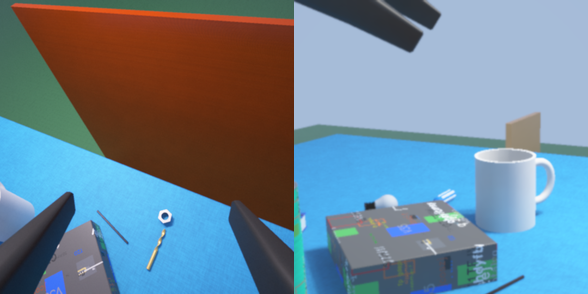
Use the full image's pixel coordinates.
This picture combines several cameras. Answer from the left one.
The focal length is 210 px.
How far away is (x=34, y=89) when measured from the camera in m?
2.08

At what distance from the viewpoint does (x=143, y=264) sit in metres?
0.31

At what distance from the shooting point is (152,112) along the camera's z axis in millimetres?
724

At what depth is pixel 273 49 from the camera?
39.2 cm

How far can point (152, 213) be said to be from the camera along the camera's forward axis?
350 millimetres

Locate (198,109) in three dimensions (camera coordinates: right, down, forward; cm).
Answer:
(15.2, -10.9, 61.1)

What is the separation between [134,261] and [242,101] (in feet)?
1.43

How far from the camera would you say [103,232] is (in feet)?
1.13

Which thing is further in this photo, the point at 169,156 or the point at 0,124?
the point at 169,156

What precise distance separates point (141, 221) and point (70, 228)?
0.412 feet

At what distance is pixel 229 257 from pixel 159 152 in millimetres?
664

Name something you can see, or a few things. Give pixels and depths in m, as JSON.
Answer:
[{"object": "nut", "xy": [163, 213], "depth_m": 0.341}]

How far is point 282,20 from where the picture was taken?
1.190 feet

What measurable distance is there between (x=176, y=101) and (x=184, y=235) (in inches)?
16.16

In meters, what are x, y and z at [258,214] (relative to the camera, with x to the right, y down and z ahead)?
(0.531, 0.321, 0.994)

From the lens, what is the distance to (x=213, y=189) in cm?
99.7
